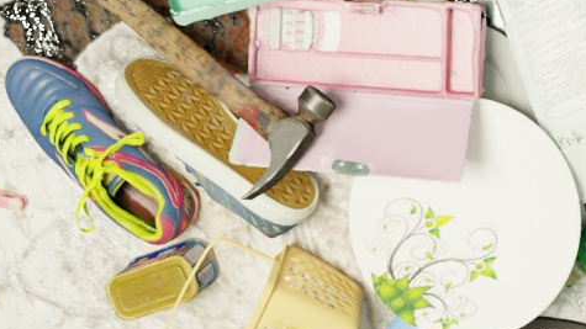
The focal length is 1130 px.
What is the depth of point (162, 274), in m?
1.123
